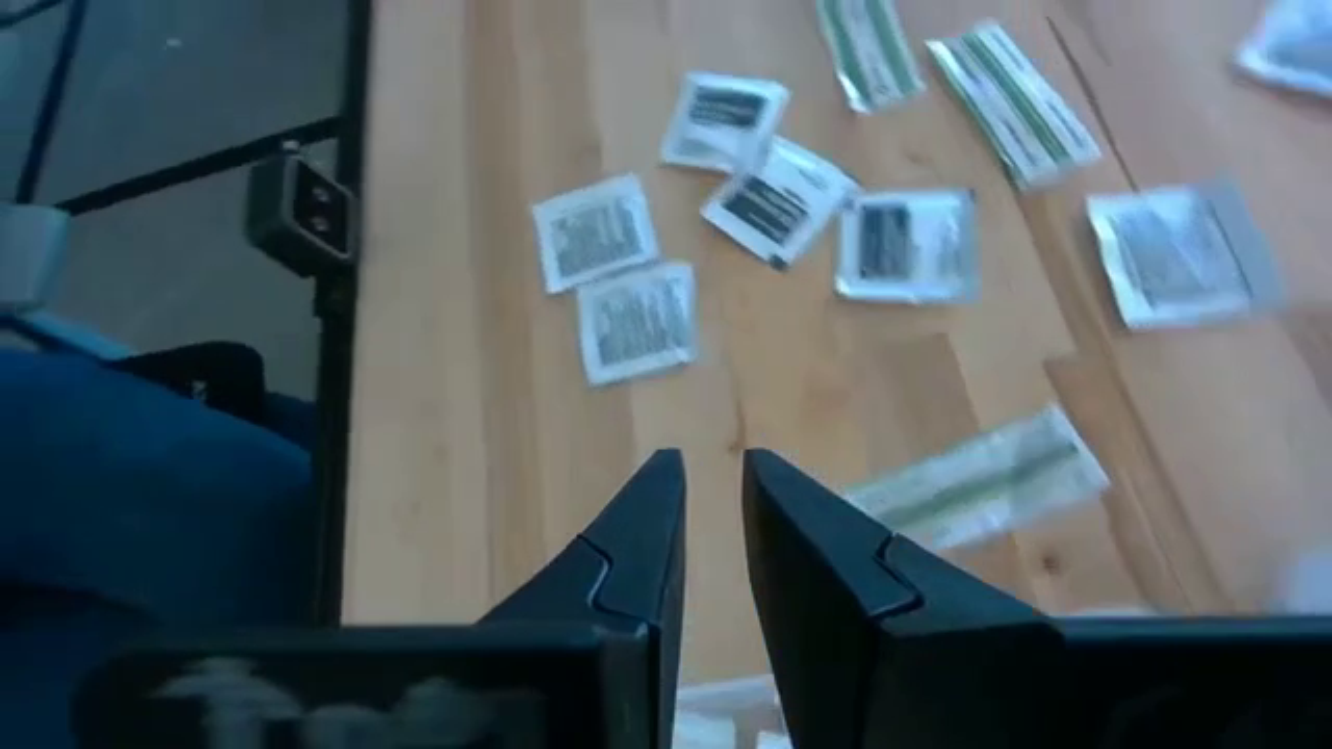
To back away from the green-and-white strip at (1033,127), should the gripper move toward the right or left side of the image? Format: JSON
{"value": "left"}

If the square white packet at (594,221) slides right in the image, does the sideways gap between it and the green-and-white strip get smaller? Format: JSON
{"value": "yes"}

